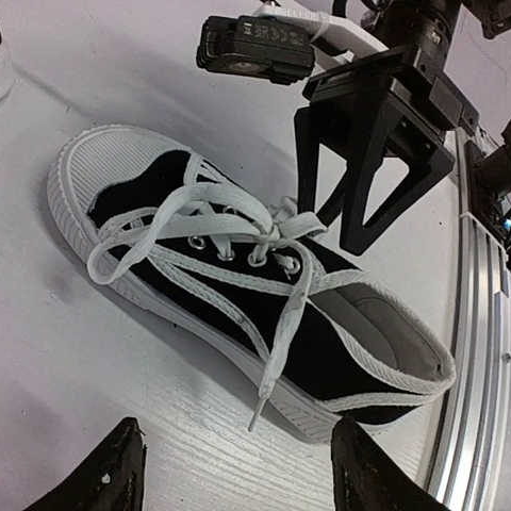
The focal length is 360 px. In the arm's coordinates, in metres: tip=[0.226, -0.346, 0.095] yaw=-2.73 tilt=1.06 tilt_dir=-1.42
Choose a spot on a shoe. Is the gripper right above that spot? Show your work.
Shoe: pixel (164, 231)
Spot straight below the gripper: (169, 437)
Error right in the picture ≈ -0.022 m
Error up in the picture ≈ 0.085 m
Picture right, in the arm's axes = (cos(yaw), sin(yaw)) = (cos(-2.73), sin(-2.73)) = (-0.916, -0.400)
Picture up, in the arm's axes = (-sin(yaw), cos(yaw)) = (0.400, -0.916)
Move = error right * picture right + error up * picture up = -0.022 * (-0.916, -0.400) + 0.085 * (0.400, -0.916) = (0.054, -0.069) m
Goal = tip + move = (0.226, -0.346) + (0.054, -0.069) = (0.280, -0.415) m
Length of the move = sqrt(0.054^2 + (-0.069)^2) = 0.088 m
Lined up (within 0.02 m)? 0.088 >= 0.02, so no
